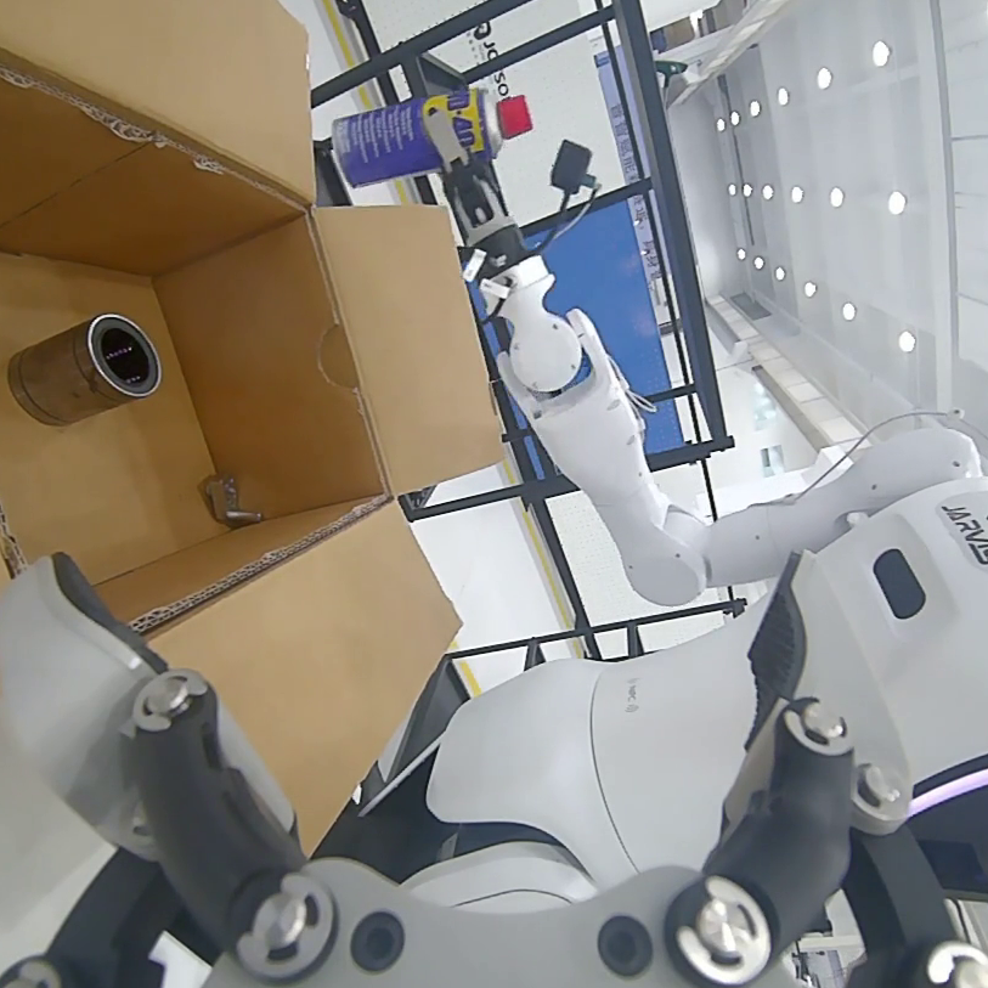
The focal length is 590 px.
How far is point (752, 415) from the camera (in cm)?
555.2
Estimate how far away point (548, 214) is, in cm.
292.0
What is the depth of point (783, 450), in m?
5.26
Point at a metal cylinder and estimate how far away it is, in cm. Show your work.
Pixel: (102, 363)
Endpoints: (14, 394), (153, 345)
Size in pixels = sqrt((153 - 14)^2 + (394 - 345)^2) = 147 px
Physical size ≈ 8.6 cm
Depth = focal length * physical size / size in pixels = 590 * 8.6 / 147 = 34.5 cm
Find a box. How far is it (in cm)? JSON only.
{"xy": [43, 109], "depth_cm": 23.8}
